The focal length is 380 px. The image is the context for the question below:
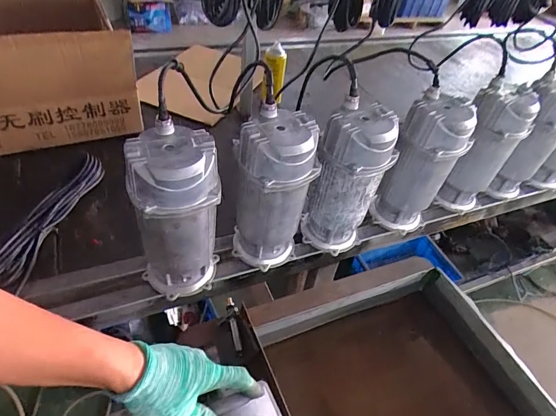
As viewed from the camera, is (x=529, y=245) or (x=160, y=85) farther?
(x=529, y=245)

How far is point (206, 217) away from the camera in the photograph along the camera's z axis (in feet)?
1.98

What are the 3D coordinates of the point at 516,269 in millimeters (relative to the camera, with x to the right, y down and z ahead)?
(1069, 274, 1706)

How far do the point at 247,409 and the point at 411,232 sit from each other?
0.61 metres

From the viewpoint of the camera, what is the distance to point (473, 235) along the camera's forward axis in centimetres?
194.0

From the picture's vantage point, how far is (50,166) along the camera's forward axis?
94.5cm

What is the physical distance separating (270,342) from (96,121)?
0.71m

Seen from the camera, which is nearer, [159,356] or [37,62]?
[159,356]

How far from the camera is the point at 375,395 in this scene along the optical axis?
0.77m

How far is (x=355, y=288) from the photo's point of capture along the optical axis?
75.5cm

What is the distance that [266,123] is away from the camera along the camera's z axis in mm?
592

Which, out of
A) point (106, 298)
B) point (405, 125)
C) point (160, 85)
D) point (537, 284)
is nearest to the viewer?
point (160, 85)

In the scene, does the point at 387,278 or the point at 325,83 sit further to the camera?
the point at 325,83

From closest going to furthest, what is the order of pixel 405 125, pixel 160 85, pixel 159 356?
pixel 159 356 < pixel 160 85 < pixel 405 125

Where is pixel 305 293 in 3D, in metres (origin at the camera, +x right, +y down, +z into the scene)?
(0.054, 0.163, 0.728)

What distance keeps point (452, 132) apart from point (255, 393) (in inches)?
21.65

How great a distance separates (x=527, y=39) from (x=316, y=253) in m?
0.83

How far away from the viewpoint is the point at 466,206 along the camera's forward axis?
0.96 m

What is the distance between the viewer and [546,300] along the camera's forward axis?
71.40 inches

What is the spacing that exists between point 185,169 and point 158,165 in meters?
0.04

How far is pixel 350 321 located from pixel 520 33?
874 mm

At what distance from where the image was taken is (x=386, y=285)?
783mm

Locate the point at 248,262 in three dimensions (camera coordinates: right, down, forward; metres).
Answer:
(-0.058, 0.109, 0.759)
